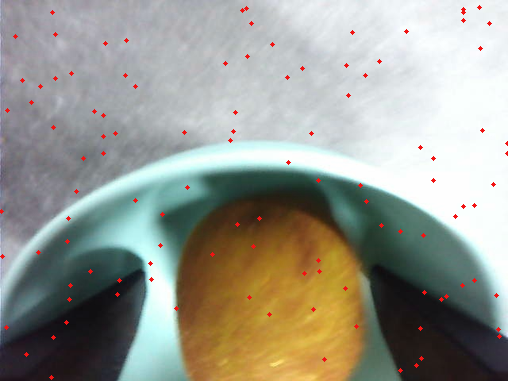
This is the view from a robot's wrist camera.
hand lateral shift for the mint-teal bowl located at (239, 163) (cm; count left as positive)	0.5
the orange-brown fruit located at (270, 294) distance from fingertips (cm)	3.3
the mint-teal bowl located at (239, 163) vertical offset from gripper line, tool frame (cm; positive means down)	-5.1
